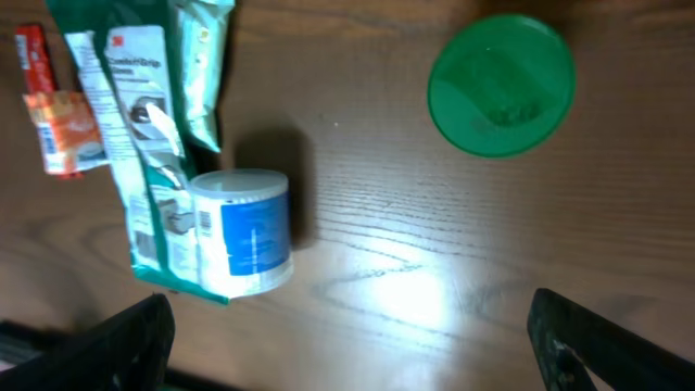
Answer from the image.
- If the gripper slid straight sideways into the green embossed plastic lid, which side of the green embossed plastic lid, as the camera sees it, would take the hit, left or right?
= left
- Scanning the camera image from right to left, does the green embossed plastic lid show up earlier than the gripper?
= yes
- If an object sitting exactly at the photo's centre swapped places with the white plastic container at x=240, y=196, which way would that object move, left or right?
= left
